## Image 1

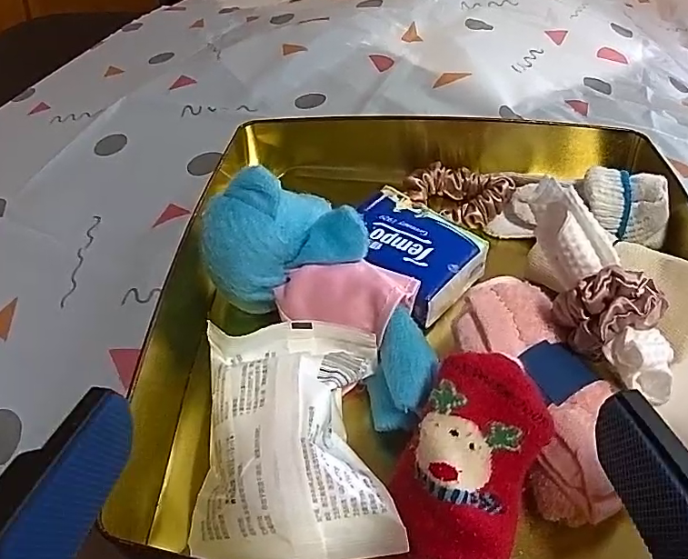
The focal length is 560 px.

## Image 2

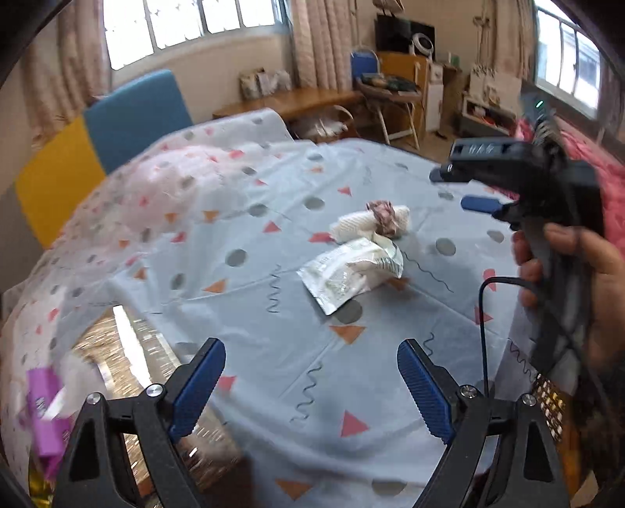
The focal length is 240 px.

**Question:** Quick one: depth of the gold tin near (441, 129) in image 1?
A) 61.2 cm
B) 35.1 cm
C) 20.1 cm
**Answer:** B)

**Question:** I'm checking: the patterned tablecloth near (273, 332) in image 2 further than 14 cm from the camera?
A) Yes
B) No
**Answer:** A)

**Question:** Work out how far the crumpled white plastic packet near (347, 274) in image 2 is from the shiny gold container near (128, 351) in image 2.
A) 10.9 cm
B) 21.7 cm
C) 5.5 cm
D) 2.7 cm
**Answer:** B)

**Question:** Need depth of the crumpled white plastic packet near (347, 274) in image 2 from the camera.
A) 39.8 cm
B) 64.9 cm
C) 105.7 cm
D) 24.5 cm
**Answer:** D)

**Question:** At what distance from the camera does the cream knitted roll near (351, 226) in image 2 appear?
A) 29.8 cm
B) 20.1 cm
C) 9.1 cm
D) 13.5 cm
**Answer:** A)

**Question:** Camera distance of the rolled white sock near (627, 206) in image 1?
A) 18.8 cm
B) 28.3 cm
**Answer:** B)

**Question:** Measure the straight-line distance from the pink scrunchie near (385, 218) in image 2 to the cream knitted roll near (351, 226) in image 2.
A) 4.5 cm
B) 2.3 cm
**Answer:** A)

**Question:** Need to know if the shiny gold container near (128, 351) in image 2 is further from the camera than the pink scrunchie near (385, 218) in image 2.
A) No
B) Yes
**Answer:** A)

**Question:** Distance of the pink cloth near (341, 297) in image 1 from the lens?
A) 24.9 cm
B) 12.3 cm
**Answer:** A)

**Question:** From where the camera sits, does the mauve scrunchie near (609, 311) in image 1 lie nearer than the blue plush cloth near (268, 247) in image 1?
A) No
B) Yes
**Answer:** B)

